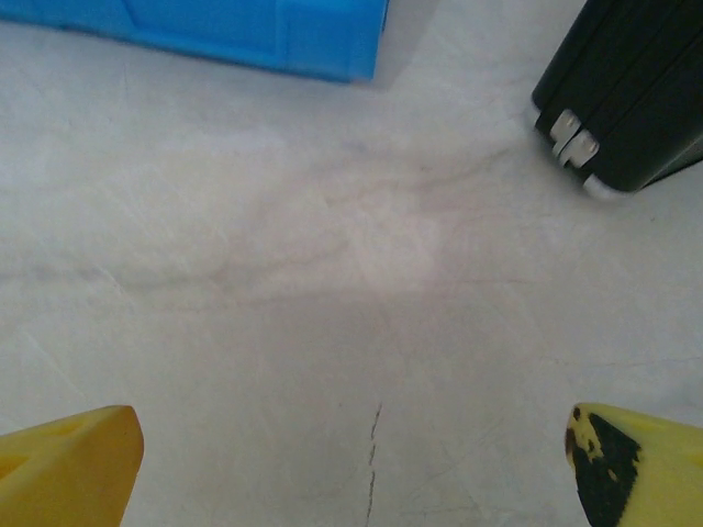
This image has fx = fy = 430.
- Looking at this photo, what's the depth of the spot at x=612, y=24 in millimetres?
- About 150 millimetres
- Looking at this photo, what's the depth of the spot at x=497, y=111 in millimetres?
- About 221 millimetres
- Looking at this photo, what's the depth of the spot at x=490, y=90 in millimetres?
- About 227 millimetres
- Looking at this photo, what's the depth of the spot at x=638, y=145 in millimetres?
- About 160 millimetres
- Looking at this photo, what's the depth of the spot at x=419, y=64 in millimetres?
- About 232 millimetres
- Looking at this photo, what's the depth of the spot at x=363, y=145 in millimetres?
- About 207 millimetres
